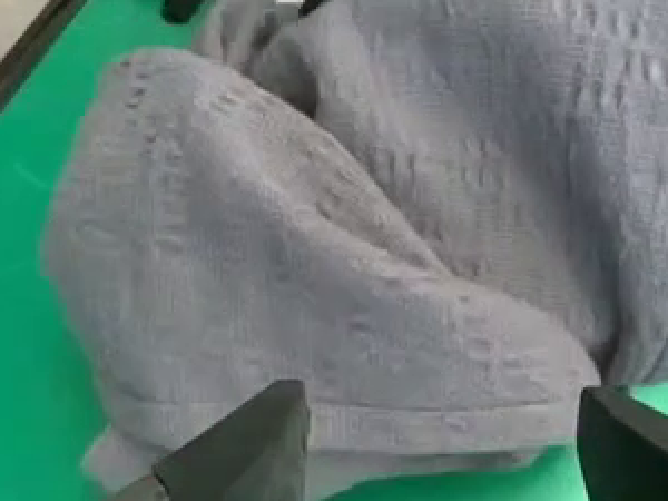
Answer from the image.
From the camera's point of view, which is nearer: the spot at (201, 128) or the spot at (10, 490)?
the spot at (201, 128)

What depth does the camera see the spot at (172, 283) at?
around 19.9 centimetres

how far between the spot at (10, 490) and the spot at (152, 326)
around 11.0 centimetres

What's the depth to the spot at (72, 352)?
around 29.2 centimetres

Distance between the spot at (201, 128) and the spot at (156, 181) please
around 2.0 centimetres

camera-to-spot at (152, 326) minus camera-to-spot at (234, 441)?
around 11.8 centimetres

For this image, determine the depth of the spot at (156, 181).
around 19.6 centimetres

